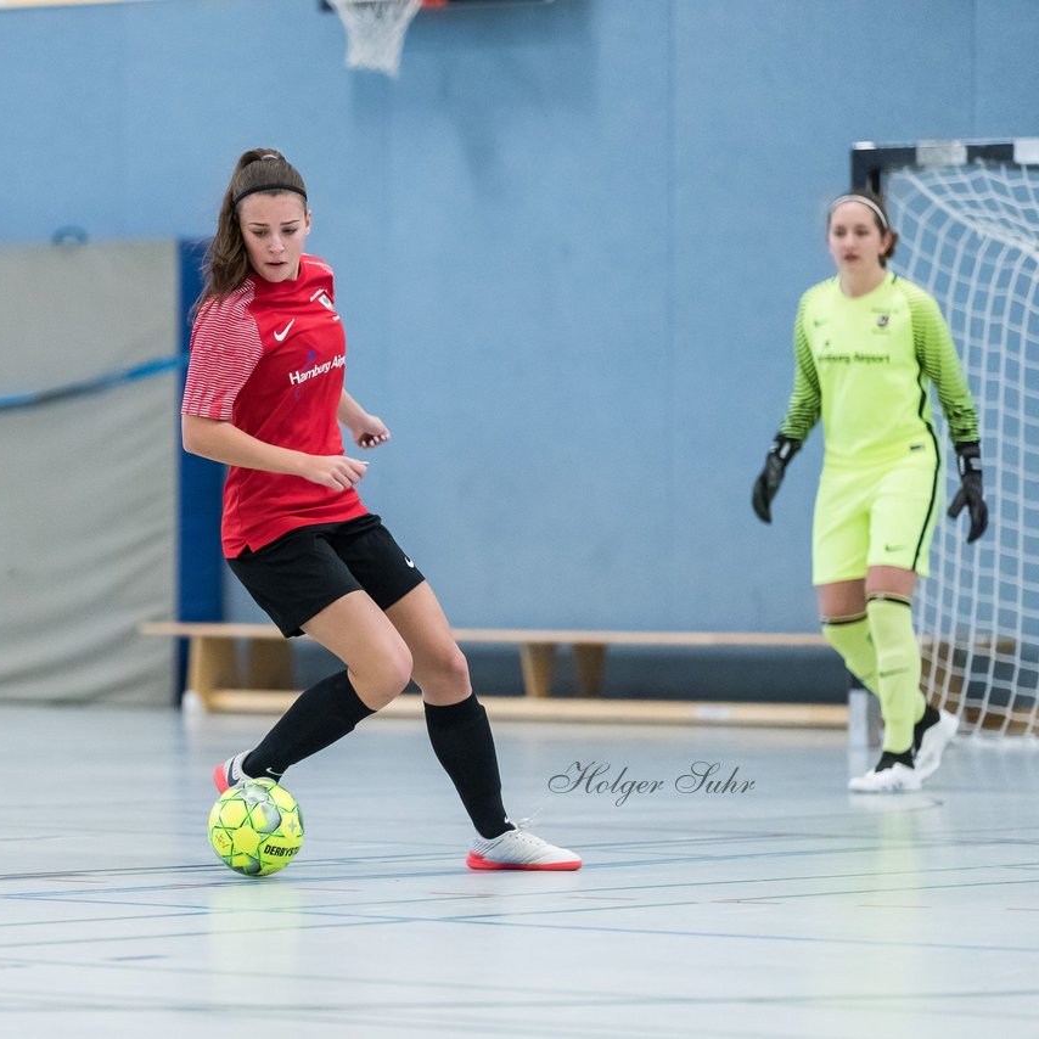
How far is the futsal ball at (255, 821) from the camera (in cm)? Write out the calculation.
Edges: (255, 779), (255, 877)
Actual span ~ 20.8 cm
Span in the image = 877 - 779 = 98 px
Focal length ~ 4630 px
Distance from the camera = focal length * actual span / span in the image = 4630 * 20.8 / 98 = 982.7 cm
